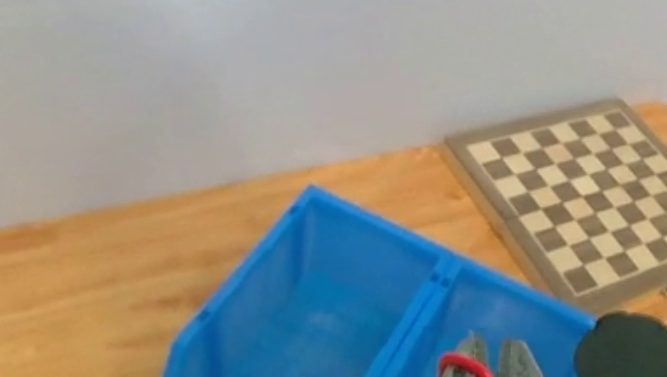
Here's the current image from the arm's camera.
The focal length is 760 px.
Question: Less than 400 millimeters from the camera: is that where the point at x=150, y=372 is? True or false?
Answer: false

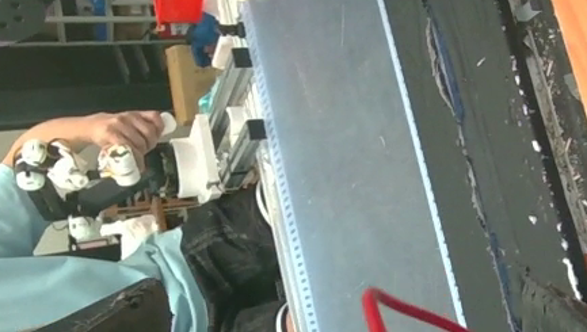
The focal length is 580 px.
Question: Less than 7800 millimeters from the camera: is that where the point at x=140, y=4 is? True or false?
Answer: true

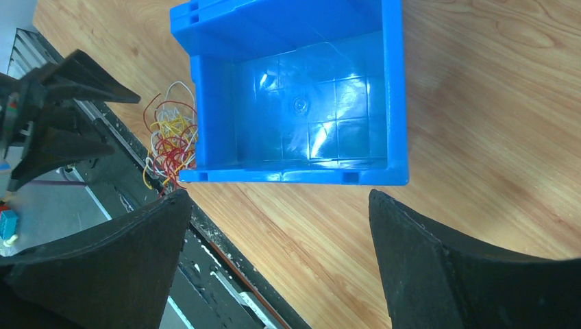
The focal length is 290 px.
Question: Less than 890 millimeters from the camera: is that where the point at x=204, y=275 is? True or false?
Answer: true

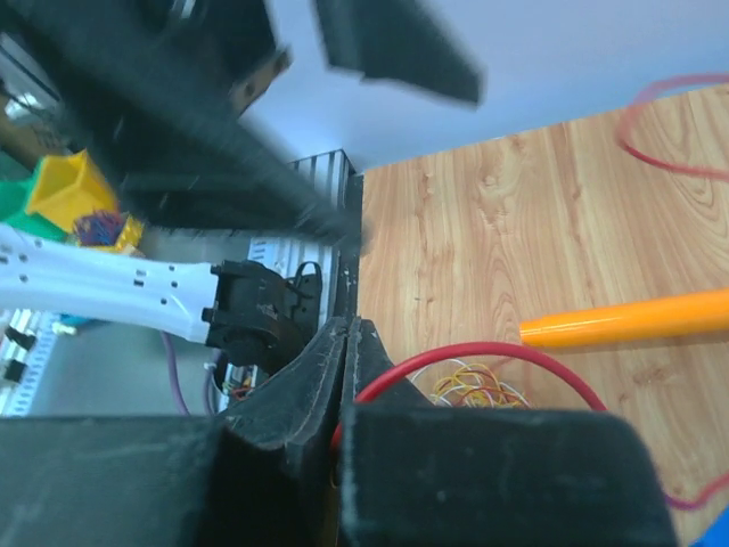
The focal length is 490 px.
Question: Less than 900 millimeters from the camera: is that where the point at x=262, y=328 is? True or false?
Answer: true

